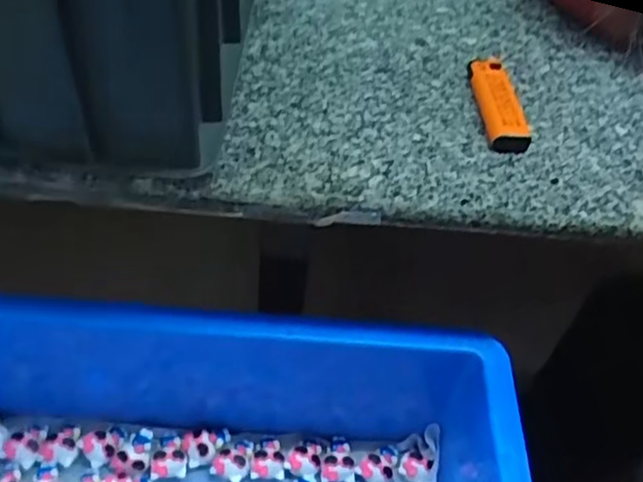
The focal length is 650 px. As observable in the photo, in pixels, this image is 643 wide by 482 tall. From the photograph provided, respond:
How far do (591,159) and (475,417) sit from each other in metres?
0.189

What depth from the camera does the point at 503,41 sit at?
0.468 meters

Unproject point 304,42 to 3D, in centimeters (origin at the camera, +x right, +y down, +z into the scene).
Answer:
(-1.2, -13.5, 44.2)

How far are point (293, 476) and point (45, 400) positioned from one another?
0.199 meters

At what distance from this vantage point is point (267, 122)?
38.6cm

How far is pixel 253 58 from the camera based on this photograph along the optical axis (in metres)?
0.423

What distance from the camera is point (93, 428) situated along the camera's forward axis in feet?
1.620

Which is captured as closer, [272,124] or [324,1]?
[272,124]

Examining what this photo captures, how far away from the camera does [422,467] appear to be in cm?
48.5

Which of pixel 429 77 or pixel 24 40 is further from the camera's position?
pixel 429 77

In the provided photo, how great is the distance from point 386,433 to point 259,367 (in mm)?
113

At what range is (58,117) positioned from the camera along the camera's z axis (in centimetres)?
32.6

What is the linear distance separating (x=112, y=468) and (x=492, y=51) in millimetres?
408

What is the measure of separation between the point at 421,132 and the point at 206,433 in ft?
0.896

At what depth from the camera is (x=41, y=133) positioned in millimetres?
333

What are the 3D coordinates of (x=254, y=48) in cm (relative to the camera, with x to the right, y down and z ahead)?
(-4.4, -12.8, 43.1)

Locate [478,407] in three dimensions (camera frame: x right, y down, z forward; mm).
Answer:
(107, 113, 441)

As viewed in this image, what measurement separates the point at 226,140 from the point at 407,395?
10.01 inches

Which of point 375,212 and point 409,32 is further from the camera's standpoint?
point 409,32

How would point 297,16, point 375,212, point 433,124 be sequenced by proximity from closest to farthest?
point 375,212
point 433,124
point 297,16

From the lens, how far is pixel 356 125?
1.284ft

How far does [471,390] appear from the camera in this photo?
43.5 centimetres

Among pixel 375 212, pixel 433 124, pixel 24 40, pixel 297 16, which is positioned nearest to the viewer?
pixel 24 40
